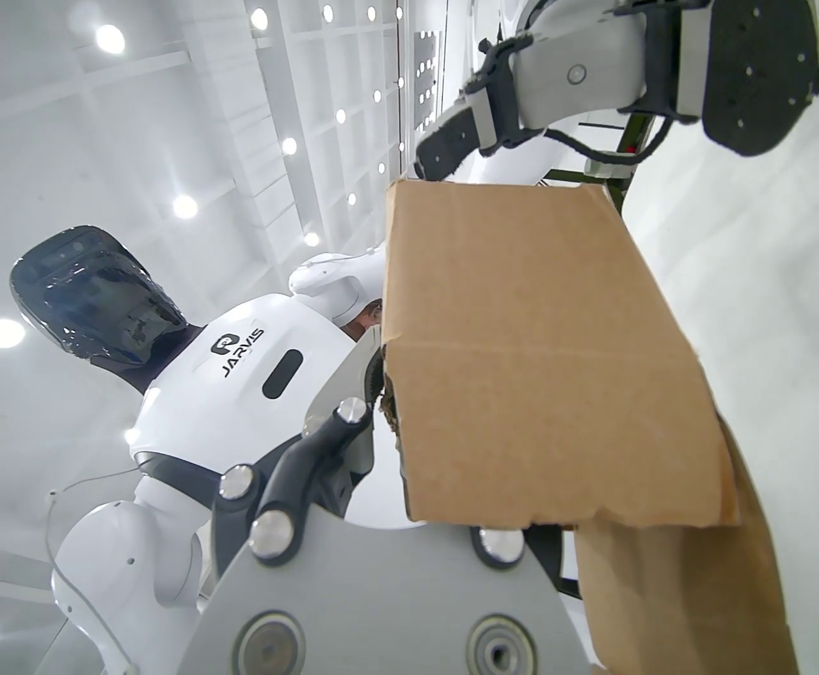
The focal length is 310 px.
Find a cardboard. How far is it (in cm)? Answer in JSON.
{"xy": [550, 387], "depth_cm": 6.4}
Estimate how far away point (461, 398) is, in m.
0.063
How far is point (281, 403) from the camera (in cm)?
35.1
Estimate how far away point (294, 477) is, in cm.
6.5
